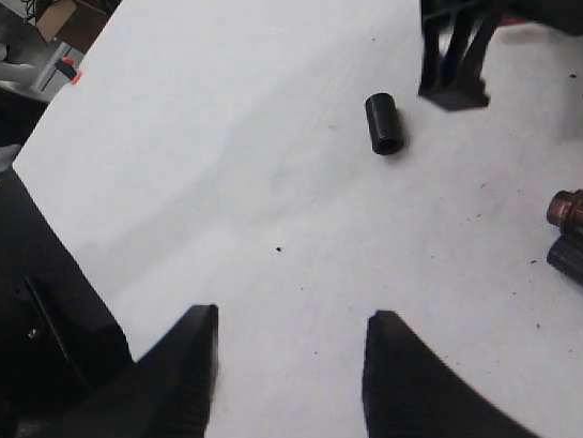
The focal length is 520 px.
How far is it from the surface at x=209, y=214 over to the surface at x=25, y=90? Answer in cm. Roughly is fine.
around 130 cm
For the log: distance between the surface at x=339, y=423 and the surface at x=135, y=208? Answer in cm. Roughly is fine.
around 26 cm
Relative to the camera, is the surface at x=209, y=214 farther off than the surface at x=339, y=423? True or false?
true
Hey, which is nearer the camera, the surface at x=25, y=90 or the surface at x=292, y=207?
the surface at x=292, y=207
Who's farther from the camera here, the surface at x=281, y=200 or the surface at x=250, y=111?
the surface at x=250, y=111
